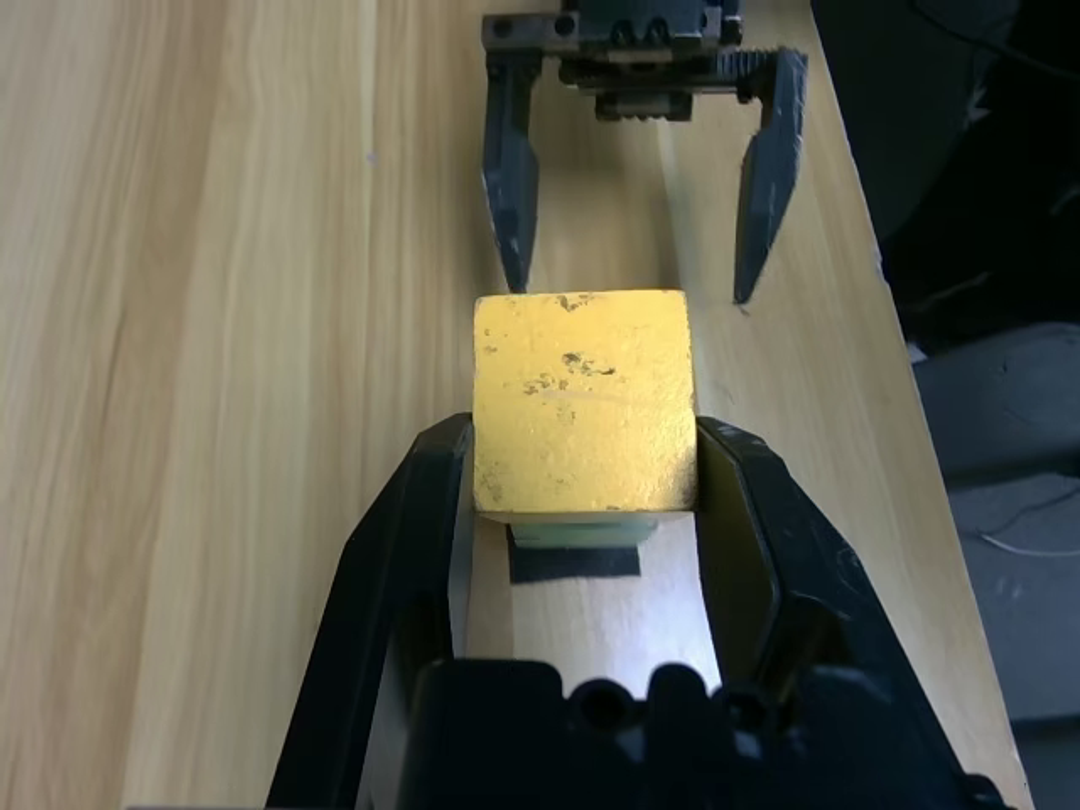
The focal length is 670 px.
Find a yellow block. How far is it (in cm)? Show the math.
Position in the image: (583, 388)
Endpoints: (580, 294), (586, 520)
Span in pixels = sqrt((586 - 580)**2 + (520 - 294)**2) = 226 px
True span ~ 3.9 cm
Depth = focal length * true span / span in pixels = 670 * 3.9 / 226 = 11.6 cm
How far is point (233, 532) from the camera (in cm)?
25.9
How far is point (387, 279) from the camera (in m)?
0.298
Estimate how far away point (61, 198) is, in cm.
31.4
